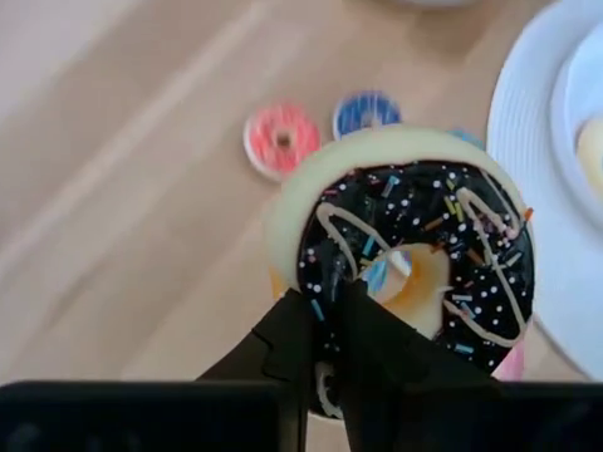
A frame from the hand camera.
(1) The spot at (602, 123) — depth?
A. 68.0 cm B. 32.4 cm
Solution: B.
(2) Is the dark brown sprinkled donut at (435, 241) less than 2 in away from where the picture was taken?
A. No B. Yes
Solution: A.
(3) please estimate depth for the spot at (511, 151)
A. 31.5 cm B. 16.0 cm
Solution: A.
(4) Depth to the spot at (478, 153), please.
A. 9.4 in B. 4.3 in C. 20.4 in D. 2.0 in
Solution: B.
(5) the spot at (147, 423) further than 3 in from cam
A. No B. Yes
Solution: A.
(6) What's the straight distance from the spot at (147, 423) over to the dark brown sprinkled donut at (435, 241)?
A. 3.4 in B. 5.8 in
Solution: A.
